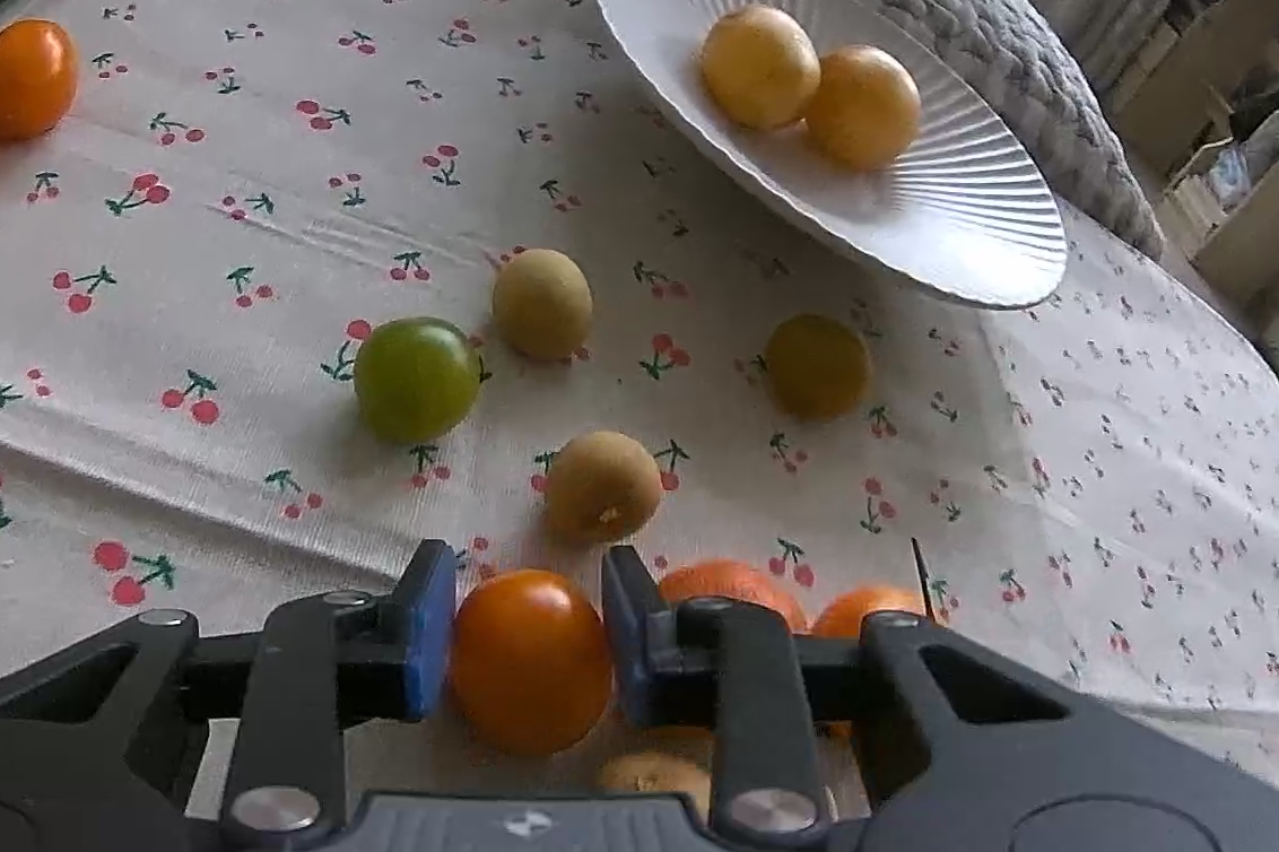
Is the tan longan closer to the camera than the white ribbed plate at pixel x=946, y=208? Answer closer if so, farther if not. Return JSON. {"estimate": "closer"}
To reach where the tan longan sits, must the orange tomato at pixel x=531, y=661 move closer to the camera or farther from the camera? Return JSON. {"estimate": "farther"}
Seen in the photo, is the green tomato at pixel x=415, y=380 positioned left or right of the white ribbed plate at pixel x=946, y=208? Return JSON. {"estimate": "left"}
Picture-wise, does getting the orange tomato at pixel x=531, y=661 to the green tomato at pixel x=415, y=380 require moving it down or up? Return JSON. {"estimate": "up"}
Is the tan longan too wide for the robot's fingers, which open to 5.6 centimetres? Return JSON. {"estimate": false}
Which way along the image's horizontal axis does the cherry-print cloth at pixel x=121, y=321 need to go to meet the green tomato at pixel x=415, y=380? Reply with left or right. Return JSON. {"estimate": "right"}
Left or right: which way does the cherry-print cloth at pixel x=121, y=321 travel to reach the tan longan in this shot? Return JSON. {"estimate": "right"}
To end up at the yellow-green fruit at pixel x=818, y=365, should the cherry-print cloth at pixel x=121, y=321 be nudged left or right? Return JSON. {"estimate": "right"}
